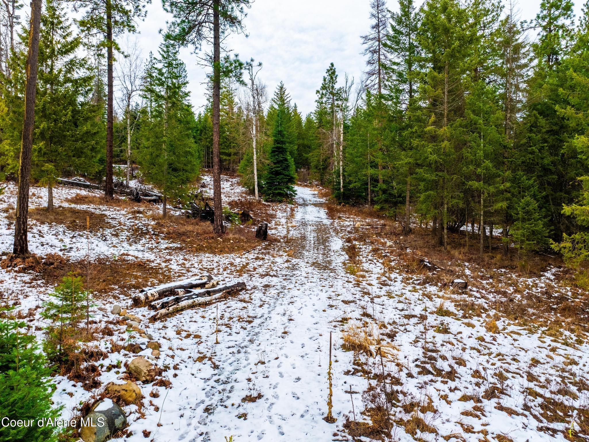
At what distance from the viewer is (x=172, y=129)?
51.9 feet

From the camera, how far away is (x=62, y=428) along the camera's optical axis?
272 centimetres

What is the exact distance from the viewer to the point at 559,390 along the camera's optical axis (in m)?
4.85

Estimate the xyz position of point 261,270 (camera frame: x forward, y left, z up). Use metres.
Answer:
(10.80, 1.36, -2.03)

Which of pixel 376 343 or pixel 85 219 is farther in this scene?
pixel 85 219

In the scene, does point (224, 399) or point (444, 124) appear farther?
point (444, 124)

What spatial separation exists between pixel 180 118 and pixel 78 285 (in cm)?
1503

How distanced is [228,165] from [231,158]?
29.0 ft

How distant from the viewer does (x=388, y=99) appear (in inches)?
663

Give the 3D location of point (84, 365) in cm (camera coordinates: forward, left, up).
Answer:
(427, 343, -236)

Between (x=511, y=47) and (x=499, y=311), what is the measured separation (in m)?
13.4

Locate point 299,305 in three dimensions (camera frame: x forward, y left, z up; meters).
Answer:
(7.68, -0.16, -2.48)

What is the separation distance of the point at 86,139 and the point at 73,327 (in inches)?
470

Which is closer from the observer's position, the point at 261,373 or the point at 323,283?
the point at 261,373

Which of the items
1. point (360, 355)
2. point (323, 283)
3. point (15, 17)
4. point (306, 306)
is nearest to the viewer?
point (360, 355)

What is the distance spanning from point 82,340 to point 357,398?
493 centimetres

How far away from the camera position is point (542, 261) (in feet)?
43.6

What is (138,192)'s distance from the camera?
21.1m

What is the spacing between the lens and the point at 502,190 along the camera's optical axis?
43.5 feet

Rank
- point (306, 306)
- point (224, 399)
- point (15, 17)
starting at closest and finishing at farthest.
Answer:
point (224, 399)
point (306, 306)
point (15, 17)

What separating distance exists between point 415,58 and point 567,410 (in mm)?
15205

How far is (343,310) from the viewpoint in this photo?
749 centimetres

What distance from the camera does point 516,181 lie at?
13.0m
